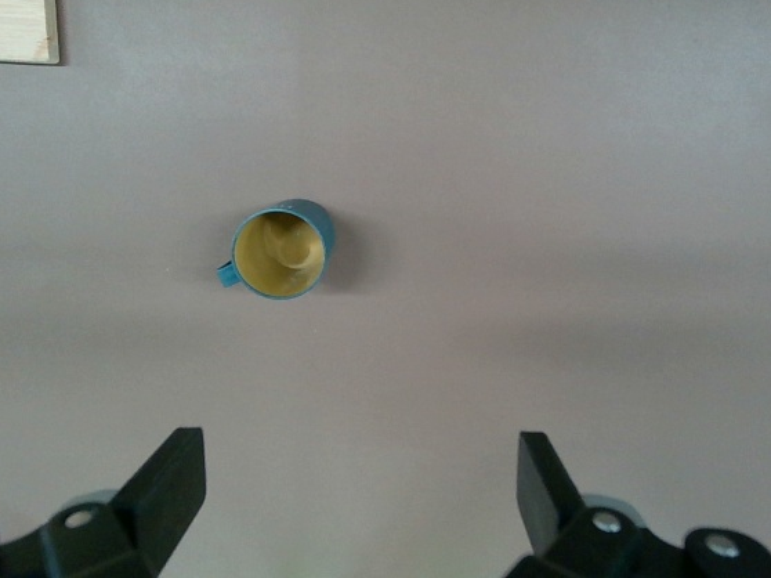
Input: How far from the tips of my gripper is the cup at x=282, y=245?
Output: I'd put it at 41.6 centimeters.
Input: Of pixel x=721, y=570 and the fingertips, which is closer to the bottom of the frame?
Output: Pixel x=721, y=570 is closer to the bottom edge than the fingertips.
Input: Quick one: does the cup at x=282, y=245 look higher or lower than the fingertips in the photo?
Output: In the photo, the cup at x=282, y=245 appears higher than the fingertips.
